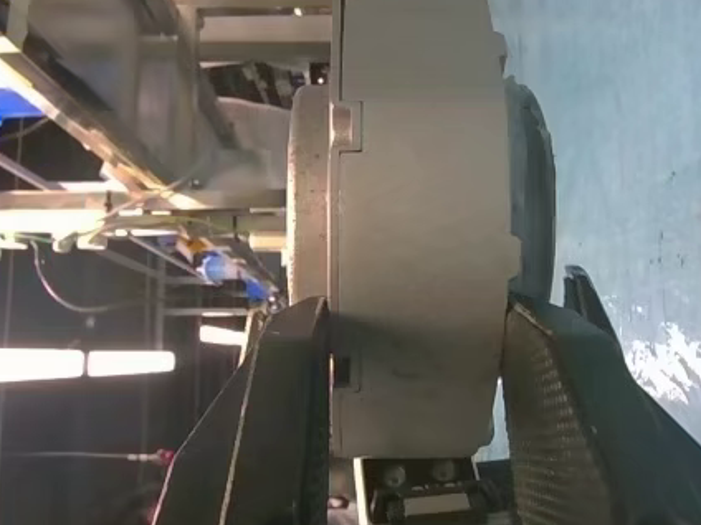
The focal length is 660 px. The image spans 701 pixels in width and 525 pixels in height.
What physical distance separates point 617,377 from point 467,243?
2.7cm

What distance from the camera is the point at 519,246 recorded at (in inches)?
3.54

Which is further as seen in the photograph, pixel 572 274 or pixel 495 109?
pixel 572 274

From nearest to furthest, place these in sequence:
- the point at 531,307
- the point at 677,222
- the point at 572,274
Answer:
the point at 531,307 < the point at 572,274 < the point at 677,222

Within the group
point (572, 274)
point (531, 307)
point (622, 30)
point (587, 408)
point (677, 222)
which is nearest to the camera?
point (587, 408)

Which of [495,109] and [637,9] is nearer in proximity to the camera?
[495,109]

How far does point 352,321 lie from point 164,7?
0.796 meters

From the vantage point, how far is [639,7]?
0.304m

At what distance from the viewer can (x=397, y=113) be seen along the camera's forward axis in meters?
0.094

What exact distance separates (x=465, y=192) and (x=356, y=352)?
0.028m

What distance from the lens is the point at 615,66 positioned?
12.92 inches

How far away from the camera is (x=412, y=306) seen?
92 mm

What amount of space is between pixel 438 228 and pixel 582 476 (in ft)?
0.123

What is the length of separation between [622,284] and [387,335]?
25.4cm

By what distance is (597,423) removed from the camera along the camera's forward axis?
0.067m

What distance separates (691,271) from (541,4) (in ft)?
0.930

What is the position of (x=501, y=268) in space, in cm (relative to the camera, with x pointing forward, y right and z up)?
(9.0, 2.1, -0.1)

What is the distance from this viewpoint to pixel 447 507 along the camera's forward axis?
16.8cm

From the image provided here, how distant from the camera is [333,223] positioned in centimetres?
9.3

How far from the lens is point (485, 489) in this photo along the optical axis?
0.588 ft

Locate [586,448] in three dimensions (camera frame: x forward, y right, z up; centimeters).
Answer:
(6.6, 2.3, -1.9)

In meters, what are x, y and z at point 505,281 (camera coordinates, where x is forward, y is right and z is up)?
(0.091, 0.021, -0.003)
